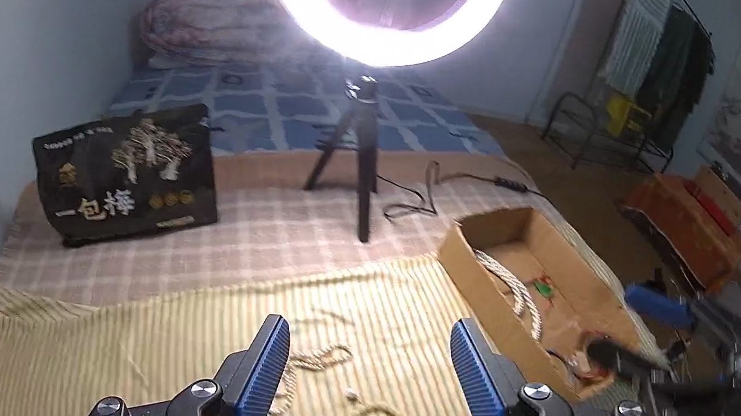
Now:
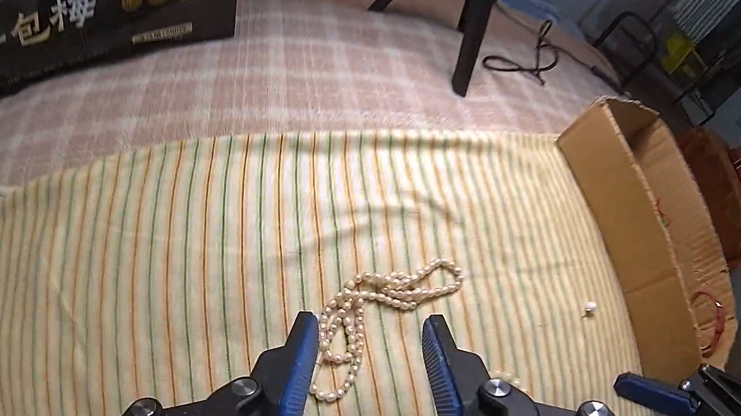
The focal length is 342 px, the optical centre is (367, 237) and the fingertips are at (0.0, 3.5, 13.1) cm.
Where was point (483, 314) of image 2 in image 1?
[367, 372]
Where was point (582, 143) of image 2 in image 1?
[449, 255]
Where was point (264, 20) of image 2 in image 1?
[235, 209]
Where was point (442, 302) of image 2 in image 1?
[339, 366]
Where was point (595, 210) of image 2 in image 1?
[467, 297]
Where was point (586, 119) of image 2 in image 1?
[448, 238]
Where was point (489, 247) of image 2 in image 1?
[373, 335]
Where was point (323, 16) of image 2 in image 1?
[272, 201]
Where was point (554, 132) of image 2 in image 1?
[436, 250]
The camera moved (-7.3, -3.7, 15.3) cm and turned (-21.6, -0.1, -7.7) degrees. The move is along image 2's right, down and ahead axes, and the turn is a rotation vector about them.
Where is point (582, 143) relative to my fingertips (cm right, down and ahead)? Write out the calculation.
Match in image 1: (449, 255)
Lens distortion: too large to triangulate
Estimated depth: about 23.6 cm
Right of the camera: about 18.0 cm
Down from the camera: about -7.8 cm
Offset = (right, down, depth) - fingertips = (18.0, -7.8, 23.6) - (0.0, 3.5, 13.1) = (18.0, -11.3, 10.5) cm
Between the fingers? no
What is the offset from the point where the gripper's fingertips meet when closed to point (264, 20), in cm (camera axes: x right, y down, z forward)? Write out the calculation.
Match in image 1: (235, 209)
Lens distortion: too large to triangulate
Estimated depth: about 23.1 cm
Right of the camera: about -8.5 cm
Down from the camera: about -17.9 cm
Offset = (right, down, depth) - fingertips = (-8.5, -17.9, 23.1) - (0.0, 3.5, 13.1) = (-8.5, -21.4, 10.0) cm
Between the fingers? no
